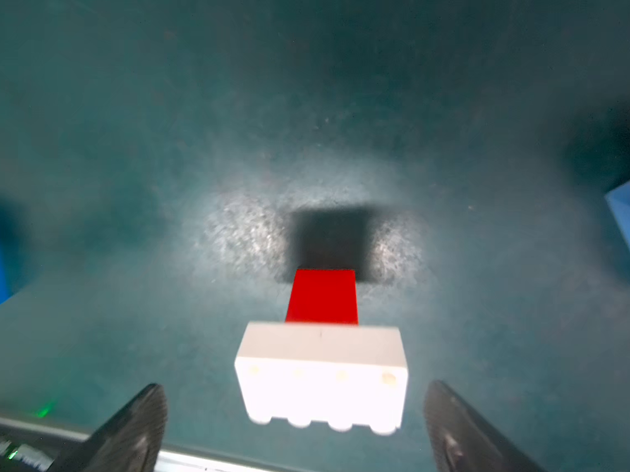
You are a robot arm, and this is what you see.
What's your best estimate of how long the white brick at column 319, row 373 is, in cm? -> 6.5
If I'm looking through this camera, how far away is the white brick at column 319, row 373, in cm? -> 10.6
